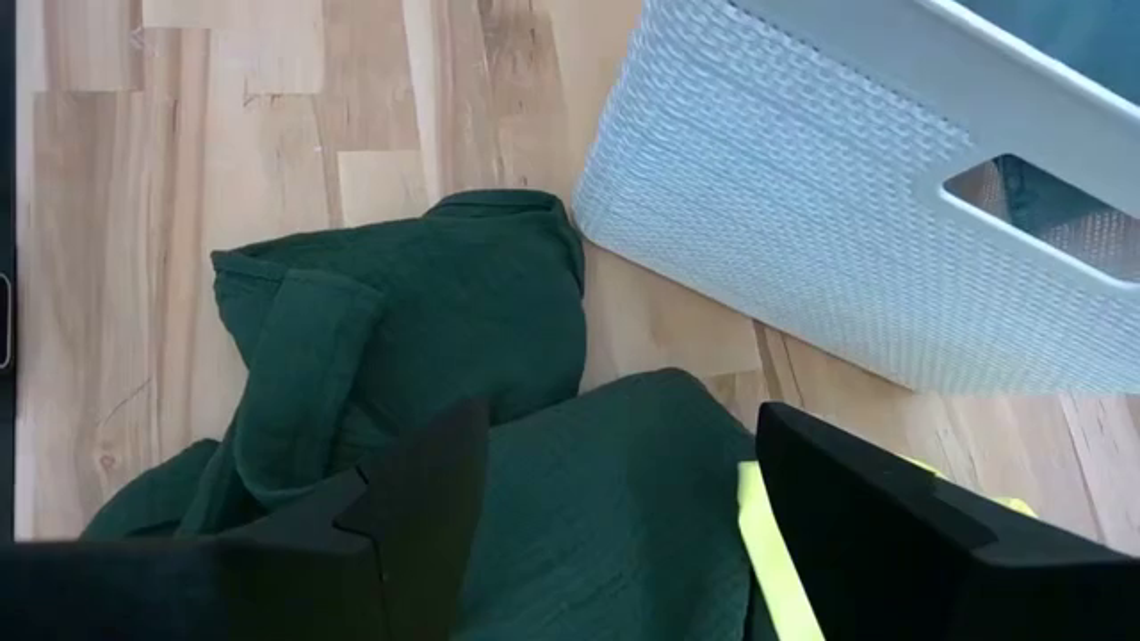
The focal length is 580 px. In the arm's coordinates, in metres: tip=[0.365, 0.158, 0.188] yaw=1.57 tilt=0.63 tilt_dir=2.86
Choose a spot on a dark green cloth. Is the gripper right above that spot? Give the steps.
Dark green cloth: at (410, 339)
Going straight down, the gripper lands at: (541, 444)
Offset right in the image: about -0.057 m
Offset up in the image: about 0.051 m
Image right, in the arm's axes = (cos(yaw), sin(yaw)) = (cos(1.57), sin(1.57)) = (0.001, 1.000)
Image up, in the arm's axes = (-sin(yaw), cos(yaw)) = (-1.000, 0.001)
Move = offset right * image right + offset up * image up = -0.057 * (0.001, 1.000) + 0.051 * (-1.000, 0.001) = (-0.051, -0.057) m
Target = tip + move = (0.365, 0.158) + (-0.051, -0.057) = (0.314, 0.101) m
Distance to move = sqrt((-0.051)^2 + (-0.057)^2) = 0.076 m
Lined up (within 0.02 m)? 0.076 >= 0.02, so no
